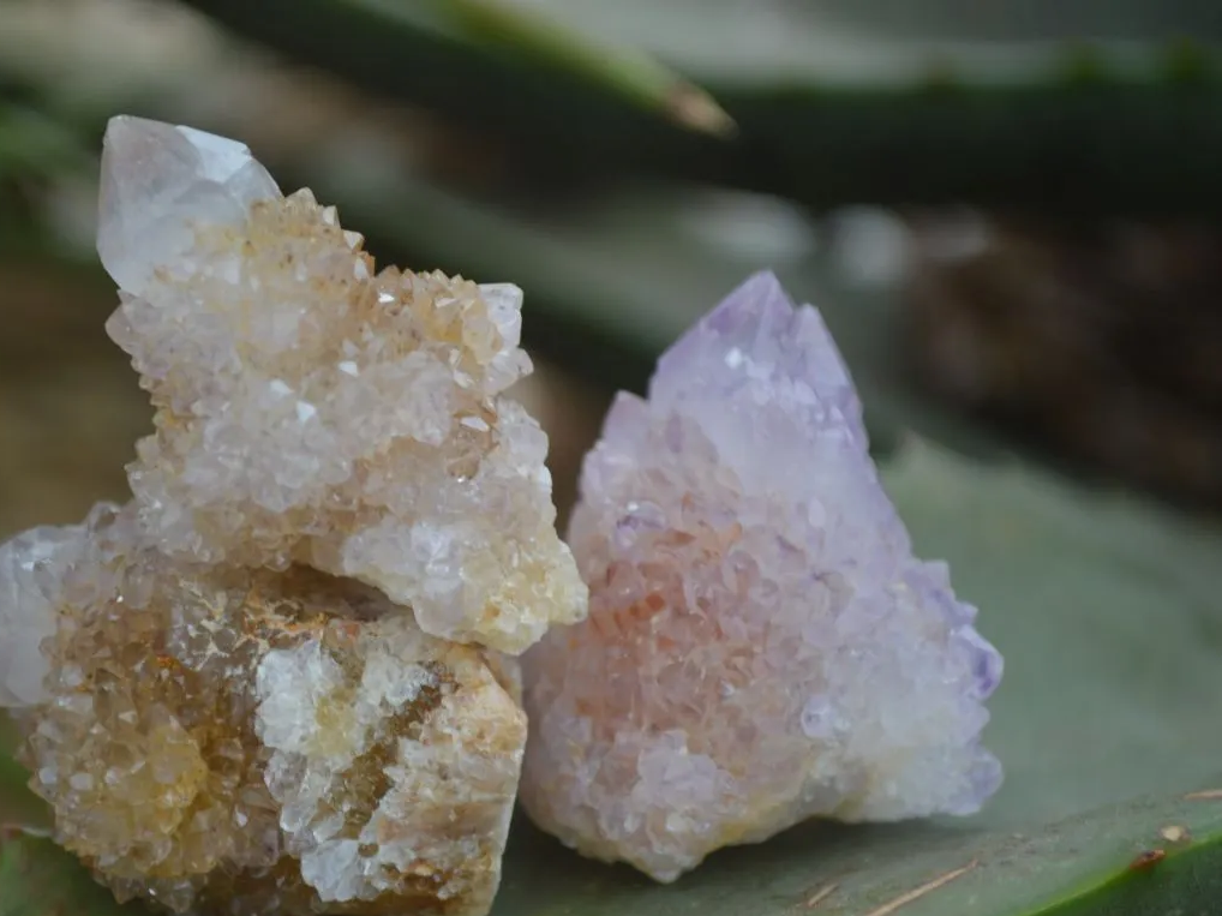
Tell me how wide the white crystal point at (749, 618) is.
Answer: The white crystal point at (749, 618): about 3.1 cm.
